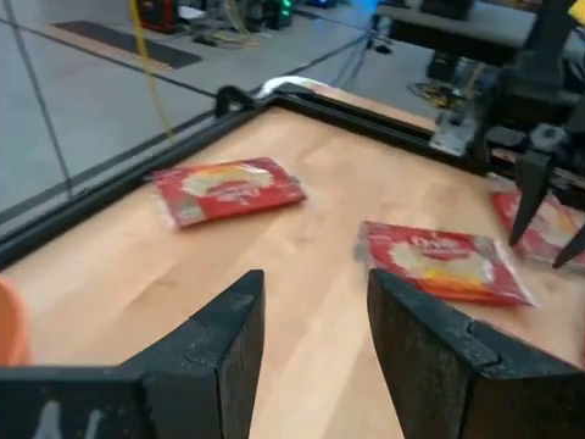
Query: How far from the camera would you say the spot at (x=250, y=215) is in mm?
Result: 451 mm
Query: dist the spot at (x=344, y=298) to the spot at (x=139, y=92) in mm?
Result: 2715 mm
Query: The spot at (x=389, y=223) to the spot at (x=57, y=270), how far in mm?
Result: 356 mm
